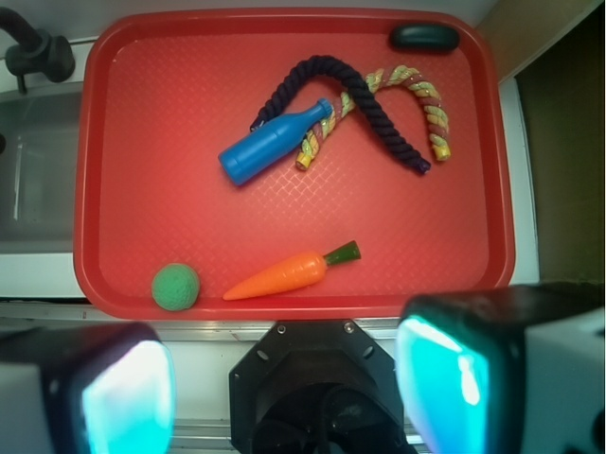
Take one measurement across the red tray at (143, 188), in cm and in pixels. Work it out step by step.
True span ≈ 39.3 cm
Opposite edges: (78, 164), (506, 164)
Span in pixels = 506 − 78 = 428 px
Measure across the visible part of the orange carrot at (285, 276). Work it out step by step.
True span ≈ 12.2 cm
Opposite edges: (223, 297), (359, 252)
Span in pixels = √((359 − 223)² + (297 − 252)²) = 143 px
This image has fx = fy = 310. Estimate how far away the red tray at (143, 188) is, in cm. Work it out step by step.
Distance from the camera = focal length × true span ÷ span in pixels = 310 × 39.3 ÷ 428 = 28.5 cm
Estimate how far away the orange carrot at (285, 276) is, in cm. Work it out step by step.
Distance from the camera = focal length × true span ÷ span in pixels = 310 × 12.2 ÷ 143 = 26.4 cm
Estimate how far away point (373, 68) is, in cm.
29.9
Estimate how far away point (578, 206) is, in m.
0.254
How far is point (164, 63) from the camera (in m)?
0.291
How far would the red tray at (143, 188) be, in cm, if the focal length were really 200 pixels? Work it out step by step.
Distance from the camera = focal length × true span ÷ span in pixels = 200 × 39.3 ÷ 428 = 18.4 cm
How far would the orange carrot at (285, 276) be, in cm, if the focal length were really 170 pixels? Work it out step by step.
Distance from the camera = focal length × true span ÷ span in pixels = 170 × 12.2 ÷ 143 = 14.5 cm
